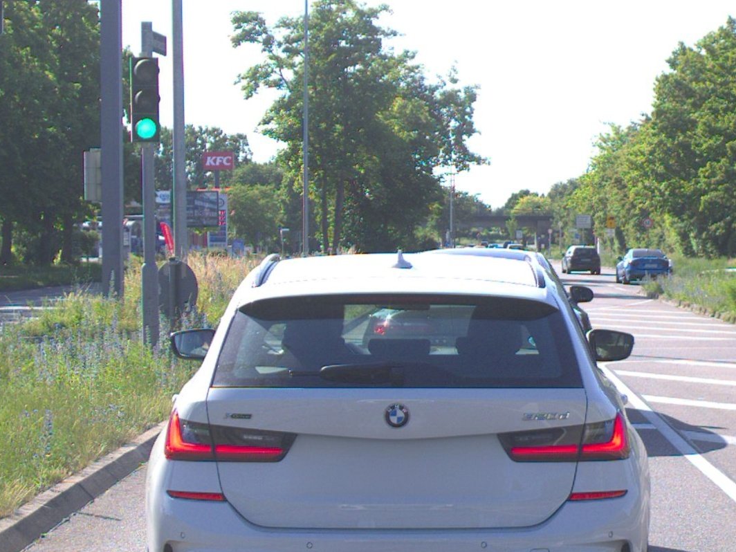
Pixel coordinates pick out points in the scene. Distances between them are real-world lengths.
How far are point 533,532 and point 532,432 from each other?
326mm

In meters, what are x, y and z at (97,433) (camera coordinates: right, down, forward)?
(-1.75, 1.01, 15.44)

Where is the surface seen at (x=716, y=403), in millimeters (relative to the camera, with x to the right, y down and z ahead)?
(3278, 1189, 22166)

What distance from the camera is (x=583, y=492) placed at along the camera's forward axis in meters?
7.72

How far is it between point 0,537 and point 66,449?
83.7 inches

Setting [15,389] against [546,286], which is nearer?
[546,286]

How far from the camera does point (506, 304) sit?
26.3ft

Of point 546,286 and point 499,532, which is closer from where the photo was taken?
point 499,532

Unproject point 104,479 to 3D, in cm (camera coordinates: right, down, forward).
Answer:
(-155, 119, 1409)

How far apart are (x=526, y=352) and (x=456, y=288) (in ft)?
1.63

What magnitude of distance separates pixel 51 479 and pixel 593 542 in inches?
251

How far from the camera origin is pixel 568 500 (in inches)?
304

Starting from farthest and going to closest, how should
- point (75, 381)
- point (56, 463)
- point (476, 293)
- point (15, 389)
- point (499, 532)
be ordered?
point (75, 381)
point (15, 389)
point (56, 463)
point (476, 293)
point (499, 532)

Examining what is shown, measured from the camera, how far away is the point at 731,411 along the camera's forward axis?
2136cm

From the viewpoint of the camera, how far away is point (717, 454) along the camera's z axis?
16852 mm

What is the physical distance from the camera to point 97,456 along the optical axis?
15.0 metres

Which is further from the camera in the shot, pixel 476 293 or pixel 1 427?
pixel 1 427

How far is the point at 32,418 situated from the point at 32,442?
6.35 ft

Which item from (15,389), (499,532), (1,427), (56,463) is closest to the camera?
(499,532)

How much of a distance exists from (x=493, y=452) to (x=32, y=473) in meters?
5.86

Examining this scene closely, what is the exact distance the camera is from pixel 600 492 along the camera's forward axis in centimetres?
772

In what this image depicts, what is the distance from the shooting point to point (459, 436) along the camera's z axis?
7674 mm

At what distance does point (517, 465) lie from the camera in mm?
7703
